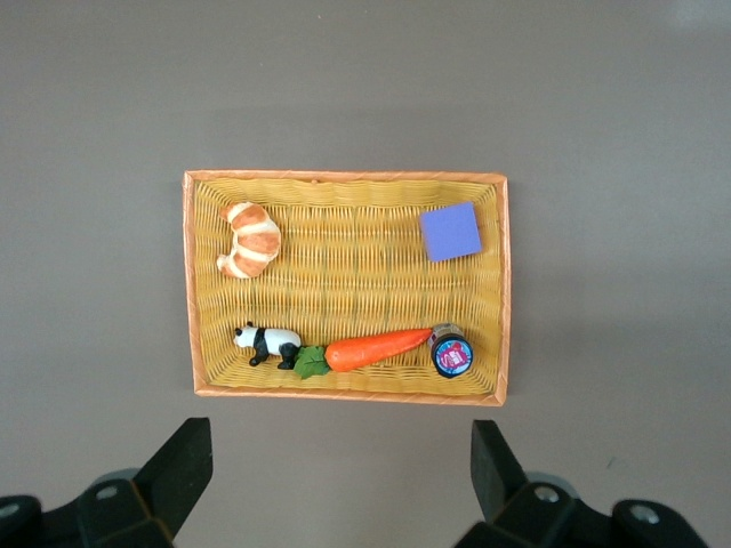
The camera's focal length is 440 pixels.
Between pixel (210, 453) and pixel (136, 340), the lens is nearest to pixel (210, 453).
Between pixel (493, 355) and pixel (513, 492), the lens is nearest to pixel (513, 492).
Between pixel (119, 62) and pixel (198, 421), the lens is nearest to pixel (198, 421).
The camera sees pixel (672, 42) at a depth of 561mm.
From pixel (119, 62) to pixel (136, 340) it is 384mm.
